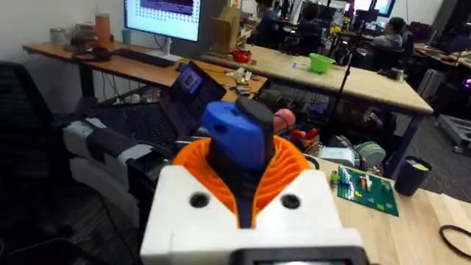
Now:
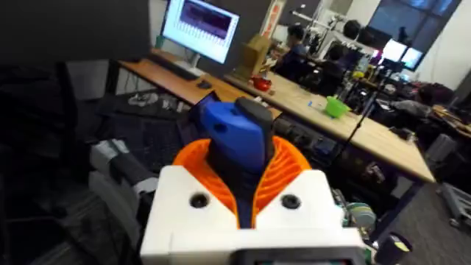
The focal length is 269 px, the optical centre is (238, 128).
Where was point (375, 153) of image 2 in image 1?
[370, 97]
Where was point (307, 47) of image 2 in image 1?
[279, 12]
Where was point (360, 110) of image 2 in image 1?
[345, 60]
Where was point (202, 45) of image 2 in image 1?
[170, 27]
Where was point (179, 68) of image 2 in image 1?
[153, 57]
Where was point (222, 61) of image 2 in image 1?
[195, 38]
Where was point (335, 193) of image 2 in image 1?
[339, 139]
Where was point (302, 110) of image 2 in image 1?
[287, 72]
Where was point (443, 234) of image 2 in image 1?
[450, 163]
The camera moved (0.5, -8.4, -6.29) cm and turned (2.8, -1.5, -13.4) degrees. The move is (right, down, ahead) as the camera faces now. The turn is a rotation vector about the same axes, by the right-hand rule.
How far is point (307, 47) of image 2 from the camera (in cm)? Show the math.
Match in image 1: (279, 12)
Lens distortion: small
Without the rotation = (279, 12) rotated by (-2.8, 1.5, 13.4) degrees = (309, 40)
Shift in y = 40 − 47 = -7 px, too small to triangulate
Depth ≈ 412.9 cm
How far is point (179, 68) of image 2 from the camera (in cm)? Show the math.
Match in image 1: (153, 57)
Lens distortion: small
Without the rotation = (153, 57) rotated by (-2.8, 1.5, 13.4) degrees = (178, 55)
Shift in y = 55 − 68 = -13 px
Pixels from centre = 55 − 128 = -73 px
Depth = (focal length × move down − pixels from centre × move ahead) / shift = (269 × (-8.4) − (-73) × (-6.29)) / (-13) = (-2259.6 − 459.17) / (-13) = -2718.77 / (-13) = 209.1 cm
